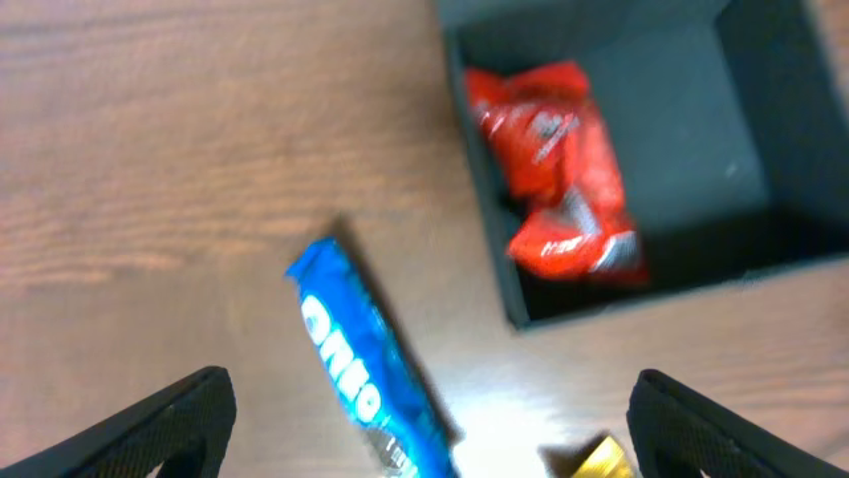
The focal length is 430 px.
Need to know: does aligning with the blue packet require a leftward move of the jaws? (yes/no)
Answer: Yes
From the tips of the fingers, how far forward along the approach axis is the blue packet? (Unit: metres) Use a full sentence.
Answer: Along the gripper's pointing direction, the blue packet lies ahead of the fingertips by 0.130m.
